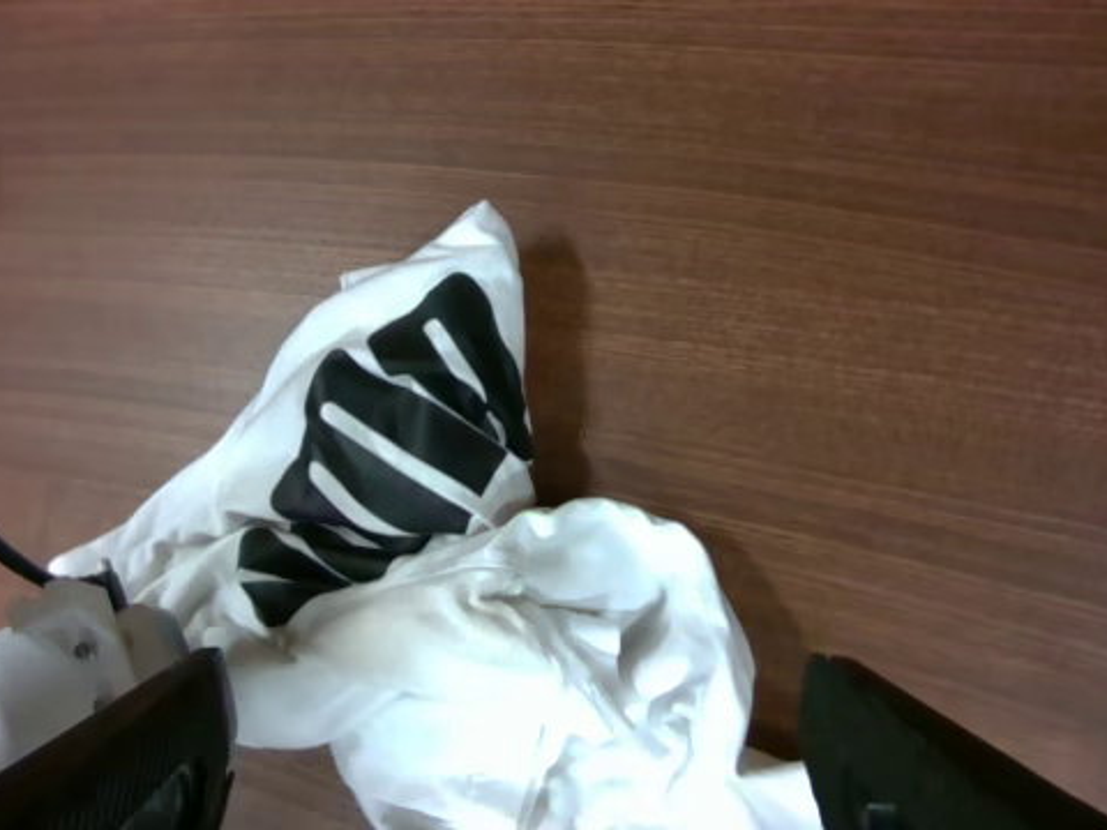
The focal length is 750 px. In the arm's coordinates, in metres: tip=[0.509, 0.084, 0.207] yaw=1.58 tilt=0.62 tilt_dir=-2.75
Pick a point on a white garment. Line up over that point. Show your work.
White garment: pixel (506, 655)
Spot straight below the gripper: (665, 576)
Offset right in the picture ≈ -0.056 m
Offset up in the picture ≈ -0.028 m
Picture right, in the arm's axes = (cos(yaw), sin(yaw)) = (cos(1.58), sin(1.58)) = (-0.009, 1.000)
Picture up, in the arm's axes = (-sin(yaw), cos(yaw)) = (-1.000, -0.009)
Move = offset right × picture right + offset up × picture up = -0.056 × (-0.009, 1.000) + (-0.028) × (-1.000, -0.009) = (0.029, -0.056) m
New position = tip + move = (0.509, 0.084) + (0.029, -0.056) = (0.538, 0.028) m
Length of the move = √(0.029² + (-0.056)²) = 0.063 m
Lined up already (within 0.02 m)? 0.063 ≥ 0.02, so no
